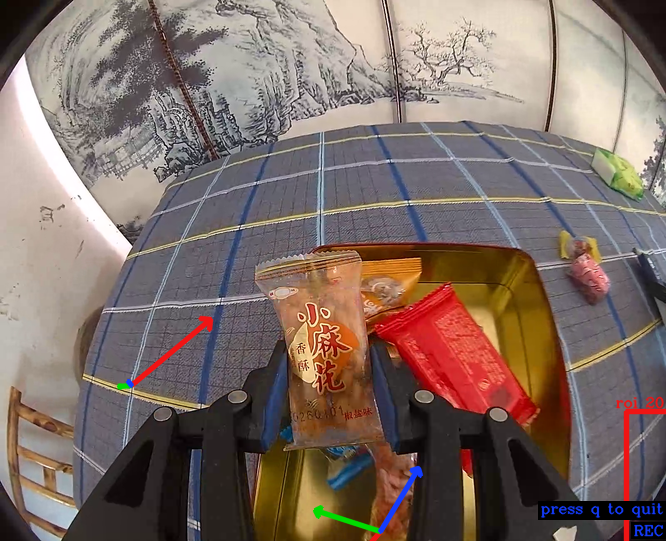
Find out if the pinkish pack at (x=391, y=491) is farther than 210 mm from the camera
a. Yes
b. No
b. No
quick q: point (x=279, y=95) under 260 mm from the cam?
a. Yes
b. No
b. No
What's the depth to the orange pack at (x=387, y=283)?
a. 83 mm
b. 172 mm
b. 172 mm
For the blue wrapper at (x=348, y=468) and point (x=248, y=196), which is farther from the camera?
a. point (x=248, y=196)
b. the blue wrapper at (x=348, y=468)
a. point (x=248, y=196)
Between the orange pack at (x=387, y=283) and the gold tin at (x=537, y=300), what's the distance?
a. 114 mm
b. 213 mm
a. 114 mm
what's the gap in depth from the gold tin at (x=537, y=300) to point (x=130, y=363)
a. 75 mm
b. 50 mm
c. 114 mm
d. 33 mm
a. 75 mm
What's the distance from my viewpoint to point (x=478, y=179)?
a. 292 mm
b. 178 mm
a. 292 mm
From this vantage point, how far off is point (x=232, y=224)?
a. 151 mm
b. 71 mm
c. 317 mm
c. 317 mm
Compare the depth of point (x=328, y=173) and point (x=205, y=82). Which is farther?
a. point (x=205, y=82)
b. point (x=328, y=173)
a. point (x=205, y=82)
